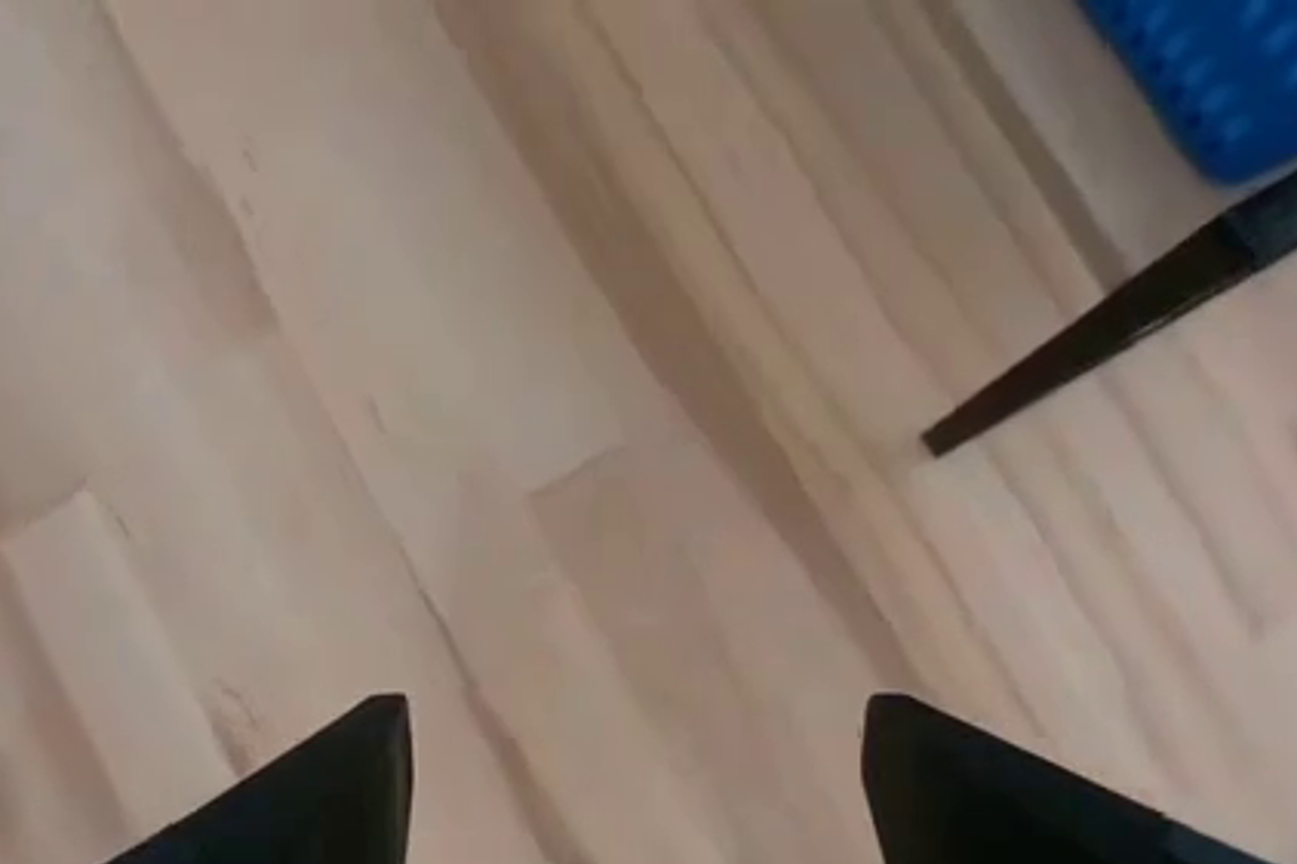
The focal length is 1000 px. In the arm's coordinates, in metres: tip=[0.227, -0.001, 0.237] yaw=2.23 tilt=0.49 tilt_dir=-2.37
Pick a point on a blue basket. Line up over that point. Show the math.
Blue basket: at (1280, 78)
Where the gripper would land: (631, 699)
Offset right in the image: about 0.122 m
Offset up in the image: about 0.119 m
Image right, in the arm's axes = (cos(yaw), sin(yaw)) = (cos(2.23), sin(2.23)) = (-0.612, 0.790)
Image up, in the arm's axes = (-sin(yaw), cos(yaw)) = (-0.790, -0.612)
Move = offset right * image right + offset up * image up = 0.122 * (-0.612, 0.790) + 0.119 * (-0.790, -0.612) = (-0.169, 0.024) m
New position = tip + move = (0.227, -0.001) + (-0.169, 0.024) = (0.058, 0.023) m
Length of the move = sqrt((-0.169)^2 + 0.024^2) = 0.171 m
Already lined up (within 0.02 m)? 0.171 >= 0.02, so no
